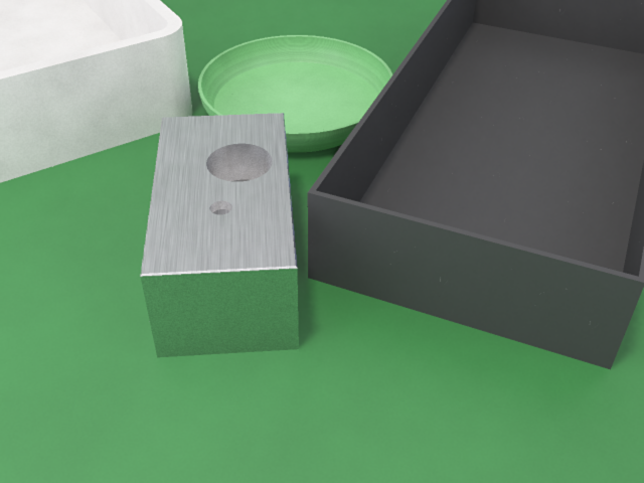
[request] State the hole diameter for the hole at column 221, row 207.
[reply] 0.8cm
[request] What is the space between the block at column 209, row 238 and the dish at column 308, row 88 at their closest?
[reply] 2.0cm
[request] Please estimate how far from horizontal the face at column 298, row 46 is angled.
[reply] 72 deg
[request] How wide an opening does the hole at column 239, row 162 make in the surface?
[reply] 2.5cm
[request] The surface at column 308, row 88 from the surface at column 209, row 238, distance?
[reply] 17.3cm
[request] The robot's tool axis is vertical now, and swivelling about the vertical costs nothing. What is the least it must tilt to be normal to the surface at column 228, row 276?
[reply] 89 deg
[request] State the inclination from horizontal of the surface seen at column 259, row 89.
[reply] 0 deg
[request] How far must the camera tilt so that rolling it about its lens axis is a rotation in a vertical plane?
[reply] 41 deg
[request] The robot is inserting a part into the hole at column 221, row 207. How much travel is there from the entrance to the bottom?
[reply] 0.4cm
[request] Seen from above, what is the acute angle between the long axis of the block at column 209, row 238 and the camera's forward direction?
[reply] 5 deg
